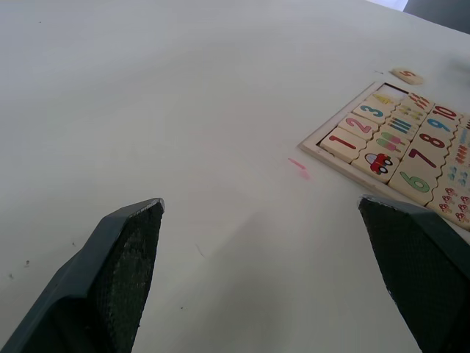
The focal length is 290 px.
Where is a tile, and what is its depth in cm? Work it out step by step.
Position in the image: (345, 145)
Opposite edges: (327, 136), (358, 152)
Span in the image = √((358 − 327)² + (152 − 136)²) = 35 px
True span ≈ 2.7 cm
Depth = focal length × true span ÷ span in the image = 290 × 2.7 ÷ 35 = 22.4 cm
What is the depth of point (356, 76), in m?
0.341
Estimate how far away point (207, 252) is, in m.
0.144
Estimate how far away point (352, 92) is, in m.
0.305
